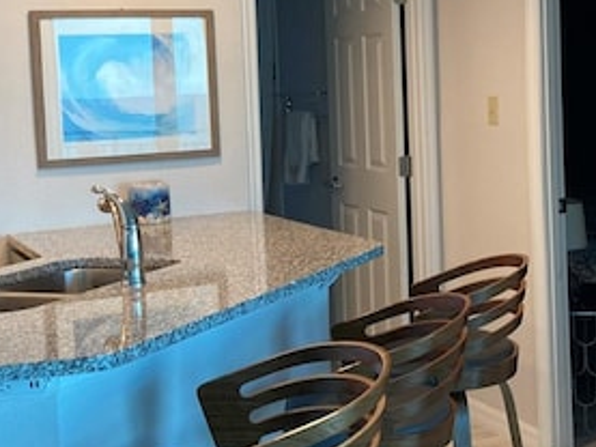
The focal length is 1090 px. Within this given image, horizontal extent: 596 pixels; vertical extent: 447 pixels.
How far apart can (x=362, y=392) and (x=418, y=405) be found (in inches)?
15.2

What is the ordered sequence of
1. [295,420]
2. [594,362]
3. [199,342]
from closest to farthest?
[295,420], [199,342], [594,362]

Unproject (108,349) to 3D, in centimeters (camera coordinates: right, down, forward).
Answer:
(-35, 23, 211)

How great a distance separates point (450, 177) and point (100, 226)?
1.45 metres

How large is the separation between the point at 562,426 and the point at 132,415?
205cm

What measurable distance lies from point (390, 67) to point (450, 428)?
2.38m

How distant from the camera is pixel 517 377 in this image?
13.8 ft

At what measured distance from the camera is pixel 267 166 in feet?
20.2

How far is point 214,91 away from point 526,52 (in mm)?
1189

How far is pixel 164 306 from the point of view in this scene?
2.48 metres

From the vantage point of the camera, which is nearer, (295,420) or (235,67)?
(295,420)

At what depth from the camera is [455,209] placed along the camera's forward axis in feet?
14.9

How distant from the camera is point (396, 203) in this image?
474 cm

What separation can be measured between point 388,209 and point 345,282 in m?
0.57

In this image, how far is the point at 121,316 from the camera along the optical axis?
2390 mm

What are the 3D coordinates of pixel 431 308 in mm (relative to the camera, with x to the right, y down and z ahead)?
(346, 219, 2836)

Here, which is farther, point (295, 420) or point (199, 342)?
point (199, 342)

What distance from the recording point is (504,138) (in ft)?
13.5

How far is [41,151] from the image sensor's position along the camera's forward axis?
13.1ft

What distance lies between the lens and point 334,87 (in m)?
5.29

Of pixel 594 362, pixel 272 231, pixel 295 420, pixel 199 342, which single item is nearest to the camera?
pixel 295 420

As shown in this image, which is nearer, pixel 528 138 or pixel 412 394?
pixel 412 394

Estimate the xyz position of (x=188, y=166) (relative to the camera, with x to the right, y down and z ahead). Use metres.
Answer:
(-0.41, -0.22, 4.20)
